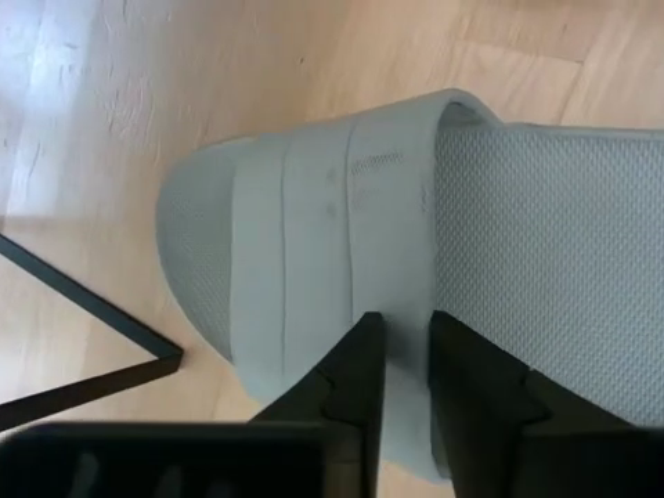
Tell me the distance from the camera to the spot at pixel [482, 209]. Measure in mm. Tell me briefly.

About 129 millimetres from the camera.

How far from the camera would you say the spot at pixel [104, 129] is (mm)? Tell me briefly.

247 millimetres.

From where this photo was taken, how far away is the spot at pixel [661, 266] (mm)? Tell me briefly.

116 millimetres.

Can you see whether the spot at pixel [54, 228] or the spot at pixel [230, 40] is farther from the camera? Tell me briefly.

The spot at pixel [54, 228] is the farther one.

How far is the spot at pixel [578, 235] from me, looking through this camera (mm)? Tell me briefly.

Its depth is about 123 millimetres.

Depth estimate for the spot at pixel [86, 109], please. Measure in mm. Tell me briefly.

252 millimetres or so.

